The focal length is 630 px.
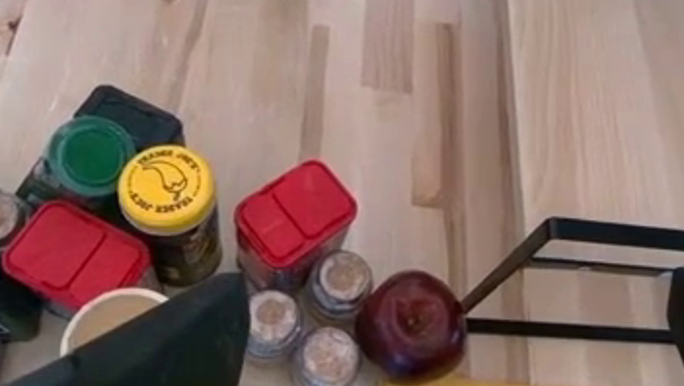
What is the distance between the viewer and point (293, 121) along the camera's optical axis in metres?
0.49

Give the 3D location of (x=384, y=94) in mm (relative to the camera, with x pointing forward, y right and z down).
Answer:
(516, 36, -80)

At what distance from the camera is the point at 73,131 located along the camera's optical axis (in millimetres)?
358

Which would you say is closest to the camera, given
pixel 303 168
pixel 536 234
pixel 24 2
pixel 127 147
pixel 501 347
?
pixel 536 234

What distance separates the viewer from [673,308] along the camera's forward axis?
0.331 ft

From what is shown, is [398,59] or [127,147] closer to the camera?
[127,147]

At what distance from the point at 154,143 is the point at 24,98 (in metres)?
0.16

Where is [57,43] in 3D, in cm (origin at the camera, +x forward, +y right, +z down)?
(49.7, -21.2, -11.2)

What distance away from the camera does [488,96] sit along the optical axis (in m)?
0.53

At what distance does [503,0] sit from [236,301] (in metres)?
0.34

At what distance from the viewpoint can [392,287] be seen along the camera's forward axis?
382 mm

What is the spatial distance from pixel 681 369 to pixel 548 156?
0.23m

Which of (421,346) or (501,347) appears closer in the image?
(421,346)

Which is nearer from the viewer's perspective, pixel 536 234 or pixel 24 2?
pixel 536 234

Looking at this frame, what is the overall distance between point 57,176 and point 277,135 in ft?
0.58

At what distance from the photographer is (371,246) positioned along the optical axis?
0.46m

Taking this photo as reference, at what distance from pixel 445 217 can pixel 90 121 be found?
25.2 centimetres

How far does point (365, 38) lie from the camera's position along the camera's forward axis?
53.8 centimetres

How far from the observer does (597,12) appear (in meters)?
0.39

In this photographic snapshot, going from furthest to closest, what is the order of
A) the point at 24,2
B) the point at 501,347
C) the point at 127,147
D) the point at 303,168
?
the point at 24,2 → the point at 501,347 → the point at 303,168 → the point at 127,147

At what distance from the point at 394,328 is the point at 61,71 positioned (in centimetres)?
31.5

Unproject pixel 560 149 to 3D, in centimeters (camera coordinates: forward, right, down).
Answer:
(34.4, 12.3, -2.5)

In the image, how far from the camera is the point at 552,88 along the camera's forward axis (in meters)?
0.36
